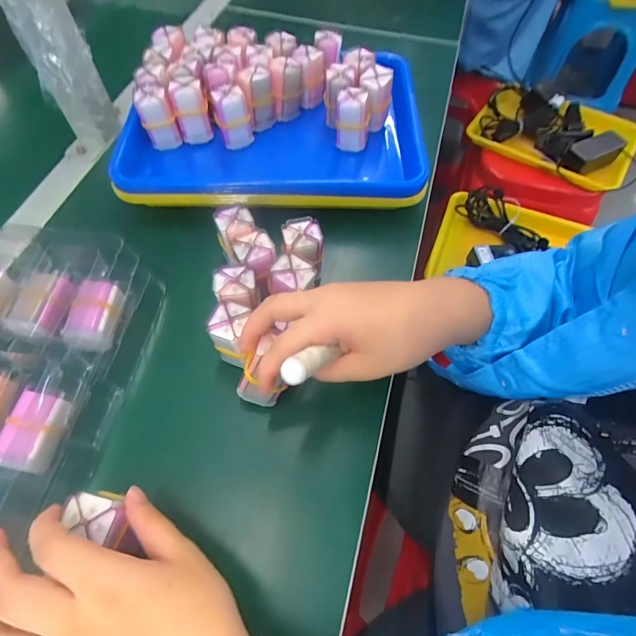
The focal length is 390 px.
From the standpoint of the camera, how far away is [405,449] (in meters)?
0.512

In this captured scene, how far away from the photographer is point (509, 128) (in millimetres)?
897

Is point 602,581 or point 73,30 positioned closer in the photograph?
point 602,581

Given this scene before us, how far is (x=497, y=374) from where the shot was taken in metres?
0.291

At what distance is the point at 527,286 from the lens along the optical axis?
0.966 feet

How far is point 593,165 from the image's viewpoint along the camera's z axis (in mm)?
857

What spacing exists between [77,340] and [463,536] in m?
0.371

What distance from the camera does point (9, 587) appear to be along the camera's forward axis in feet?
0.655

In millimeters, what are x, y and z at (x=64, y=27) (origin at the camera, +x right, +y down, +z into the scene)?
(-242, -277, 375)

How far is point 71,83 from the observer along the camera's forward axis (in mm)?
388

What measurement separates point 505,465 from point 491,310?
0.510ft

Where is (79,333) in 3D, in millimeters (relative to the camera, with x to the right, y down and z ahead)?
(-200, 13, 329)

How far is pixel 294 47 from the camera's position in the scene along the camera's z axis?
444 mm

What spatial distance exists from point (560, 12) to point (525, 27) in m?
0.667

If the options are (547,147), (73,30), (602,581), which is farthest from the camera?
(547,147)

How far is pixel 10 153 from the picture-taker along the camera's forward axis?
57.8cm

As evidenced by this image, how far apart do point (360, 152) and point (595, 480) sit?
38.6cm

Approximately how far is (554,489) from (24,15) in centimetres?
57.6

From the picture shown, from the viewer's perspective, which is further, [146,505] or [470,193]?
[470,193]

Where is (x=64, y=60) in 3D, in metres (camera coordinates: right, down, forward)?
(-0.243, -0.247, 0.377)

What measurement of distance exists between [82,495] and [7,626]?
0.067m

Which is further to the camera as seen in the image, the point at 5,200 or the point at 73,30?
the point at 5,200

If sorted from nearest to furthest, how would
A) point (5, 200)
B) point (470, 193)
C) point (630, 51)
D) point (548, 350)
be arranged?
point (548, 350), point (5, 200), point (470, 193), point (630, 51)
